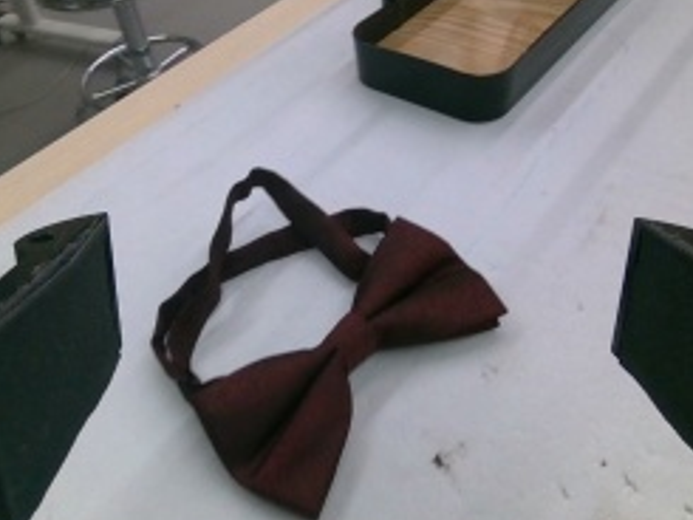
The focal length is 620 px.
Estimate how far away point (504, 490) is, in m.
0.197
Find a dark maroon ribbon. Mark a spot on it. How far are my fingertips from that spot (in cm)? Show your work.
Where the fingertips would meet: pixel (358, 258), depth ≈ 11.4 cm
Dark maroon ribbon: pixel (272, 408), depth ≈ 21.1 cm
Forward = object depth - fingertip depth = 21.1 - 11.4 = 9.7 cm
Right of the fingertips ≈ -2.1 cm
Down from the fingertips ≈ 5.8 cm
Total distance = sqrt(forward^2 + right^2 + down^2) = sqrt(9.7^2 + (-2.1)^2 + 5.8^2) = 11.5 cm
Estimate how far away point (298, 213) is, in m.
0.272
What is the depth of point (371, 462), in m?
0.209
